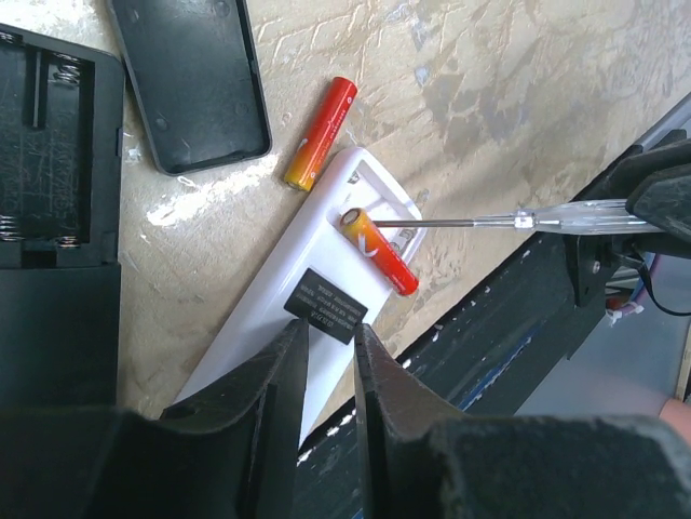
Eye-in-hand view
**Estimate the distance that separates the black remote seen at [54, 151] and the white remote seen at [302, 254]. I need it in mm.**
76 millimetres.

**Depth to the spot at [432, 89], please. I need it in mm.**
191 millimetres.

**Is the black remote seen at [54, 151] farther from the camera than the white remote seen at [302, 254], or is it the other way around?**
The white remote.

**Could you figure out which of the spot at [193, 158] and the spot at [385, 17] is farther away?**
The spot at [385, 17].

